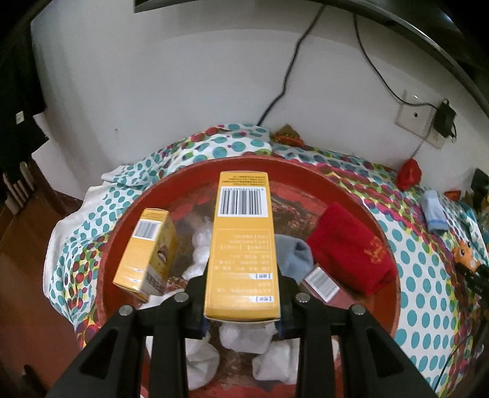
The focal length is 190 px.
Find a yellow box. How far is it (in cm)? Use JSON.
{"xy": [241, 289], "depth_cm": 7.1}
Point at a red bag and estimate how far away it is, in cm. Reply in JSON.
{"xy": [343, 246], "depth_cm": 17.3}
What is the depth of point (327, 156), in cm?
34.9
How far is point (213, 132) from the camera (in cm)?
33.9
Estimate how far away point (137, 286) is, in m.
0.126
